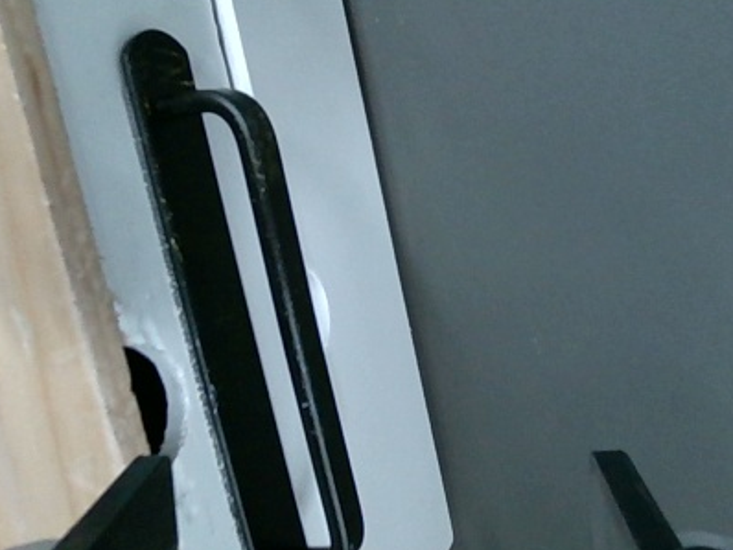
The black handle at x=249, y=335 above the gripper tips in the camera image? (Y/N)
Y
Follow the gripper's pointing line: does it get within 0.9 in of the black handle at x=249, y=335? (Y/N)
N
